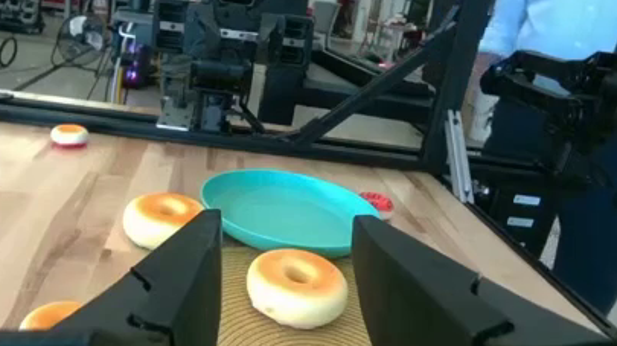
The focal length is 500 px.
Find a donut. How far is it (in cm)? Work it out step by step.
Pixel: (294, 281)
Edges: (247, 288), (346, 288)
Apparent size = 346 - 247 = 99 px
Actual size ≈ 6.9 cm
Distance from the camera = focal length × actual size / apparent size = 500 × 6.9 / 99 = 34.8 cm
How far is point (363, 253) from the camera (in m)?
0.098
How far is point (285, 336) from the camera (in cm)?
31.3
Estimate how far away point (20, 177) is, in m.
0.448
